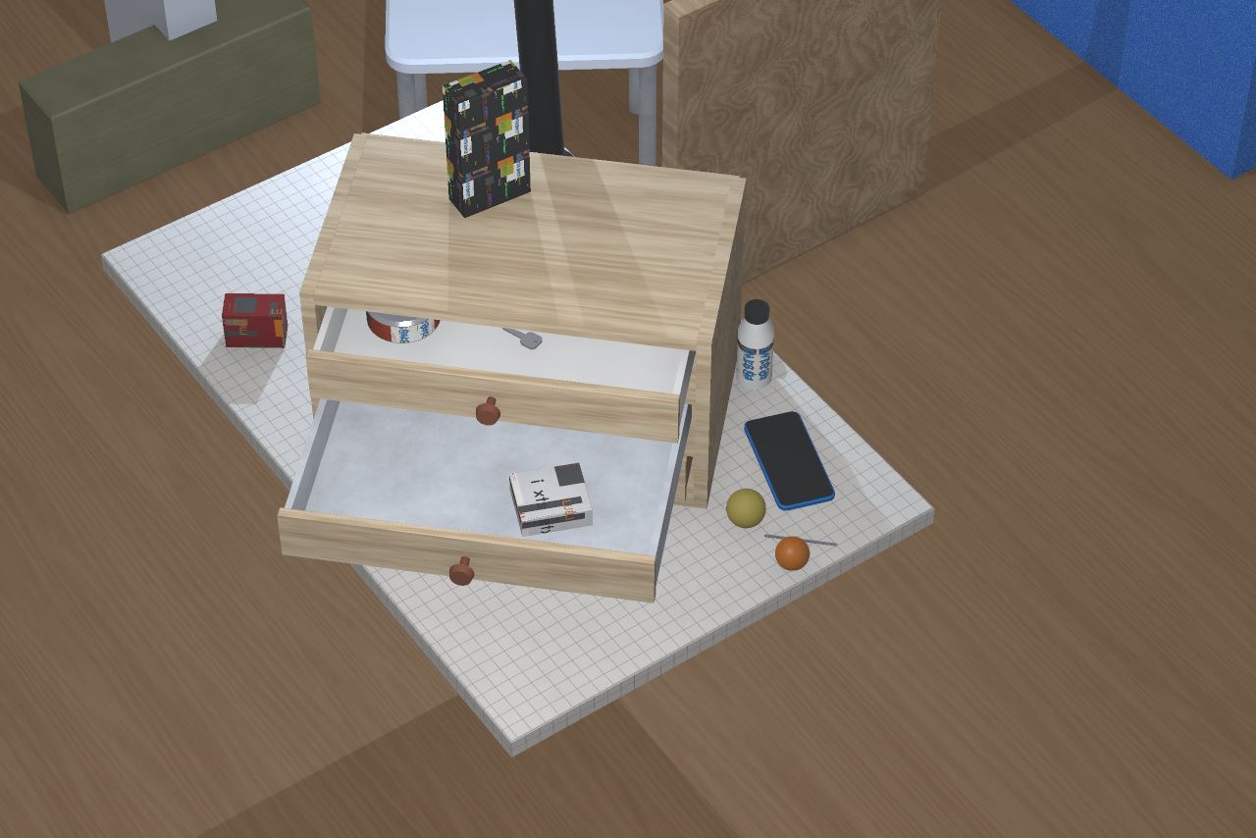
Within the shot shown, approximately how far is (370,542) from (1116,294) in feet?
6.715

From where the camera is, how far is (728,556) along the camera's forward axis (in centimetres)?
350.4

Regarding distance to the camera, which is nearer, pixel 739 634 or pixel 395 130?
pixel 395 130

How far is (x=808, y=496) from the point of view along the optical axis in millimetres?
3557

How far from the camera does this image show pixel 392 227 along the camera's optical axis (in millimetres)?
3477

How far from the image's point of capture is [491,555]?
10.855ft

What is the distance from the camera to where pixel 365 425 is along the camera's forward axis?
350.0 centimetres

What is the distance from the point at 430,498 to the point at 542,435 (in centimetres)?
15.8

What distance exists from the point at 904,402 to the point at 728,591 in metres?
1.446

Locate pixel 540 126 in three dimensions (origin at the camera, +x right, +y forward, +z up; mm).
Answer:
(-106, 3672, 353)

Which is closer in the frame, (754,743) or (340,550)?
(340,550)

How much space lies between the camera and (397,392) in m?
3.380

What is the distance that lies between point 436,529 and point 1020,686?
1.432 m

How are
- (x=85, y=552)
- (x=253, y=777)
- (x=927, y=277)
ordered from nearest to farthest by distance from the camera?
(x=253, y=777) < (x=85, y=552) < (x=927, y=277)

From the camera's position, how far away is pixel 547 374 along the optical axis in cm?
343.5

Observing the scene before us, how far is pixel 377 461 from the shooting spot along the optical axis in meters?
3.461

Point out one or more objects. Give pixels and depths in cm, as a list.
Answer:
- phone (789, 460): 359.5 cm

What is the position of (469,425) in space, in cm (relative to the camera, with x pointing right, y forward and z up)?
(-18.2, 350.0, -0.7)
